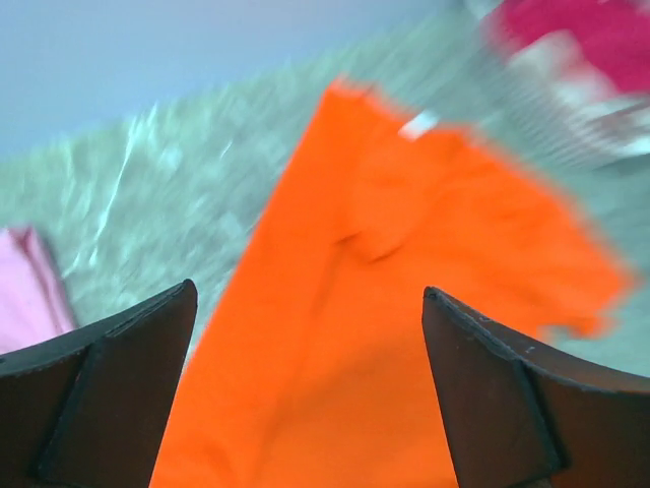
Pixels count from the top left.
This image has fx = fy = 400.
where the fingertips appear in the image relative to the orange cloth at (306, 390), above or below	above
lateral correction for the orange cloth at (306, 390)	left
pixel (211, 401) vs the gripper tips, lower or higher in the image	lower
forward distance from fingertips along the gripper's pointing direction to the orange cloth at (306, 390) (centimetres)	5.7
